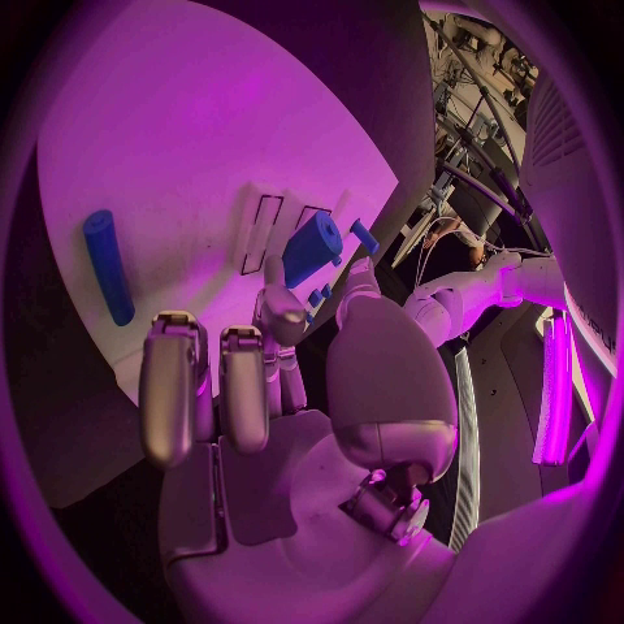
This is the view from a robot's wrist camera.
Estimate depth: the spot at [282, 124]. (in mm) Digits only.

78

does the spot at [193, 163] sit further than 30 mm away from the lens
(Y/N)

Y

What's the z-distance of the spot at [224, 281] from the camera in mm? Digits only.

134

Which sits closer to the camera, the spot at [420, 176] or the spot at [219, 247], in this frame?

spot at [219, 247]

